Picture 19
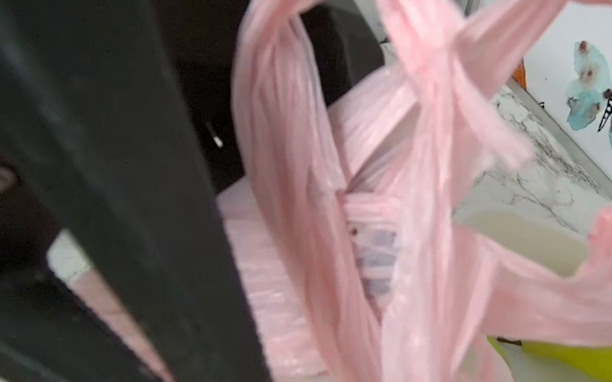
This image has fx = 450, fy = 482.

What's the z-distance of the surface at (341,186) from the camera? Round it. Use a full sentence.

Relative to the camera, the surface at (341,186) sits at a depth of 9 centimeters.

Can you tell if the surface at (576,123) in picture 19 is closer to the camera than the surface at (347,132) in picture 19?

no

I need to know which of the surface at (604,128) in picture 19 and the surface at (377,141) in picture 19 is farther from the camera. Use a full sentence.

As for the surface at (604,128) in picture 19 and the surface at (377,141) in picture 19, the farther away is the surface at (604,128) in picture 19.

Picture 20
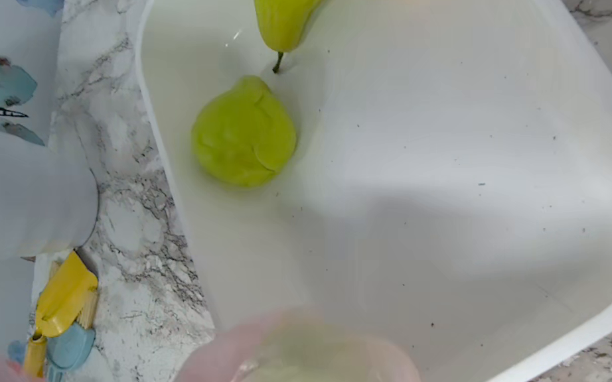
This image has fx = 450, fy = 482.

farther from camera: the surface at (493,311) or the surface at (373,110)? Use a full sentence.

Of the pair the surface at (493,311) and the surface at (373,110), the one farther out is the surface at (373,110).

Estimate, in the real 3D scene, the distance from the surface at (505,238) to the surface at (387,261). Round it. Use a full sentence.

The surface at (505,238) and the surface at (387,261) sit about 8 centimeters from each other.

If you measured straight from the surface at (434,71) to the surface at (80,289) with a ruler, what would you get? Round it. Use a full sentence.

Measured in 3D, the distance from the surface at (434,71) to the surface at (80,289) is 43 centimeters.

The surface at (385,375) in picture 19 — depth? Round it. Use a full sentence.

The z-distance from the camera to the surface at (385,375) in picture 19 is 8 centimeters.

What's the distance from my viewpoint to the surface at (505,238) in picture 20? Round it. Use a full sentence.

The surface at (505,238) in picture 20 is at a depth of 24 centimeters.

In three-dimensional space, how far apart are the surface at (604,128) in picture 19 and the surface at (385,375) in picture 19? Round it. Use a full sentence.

In the real scene, the surface at (604,128) in picture 19 and the surface at (385,375) in picture 19 are separated by 53 centimeters, point to point.

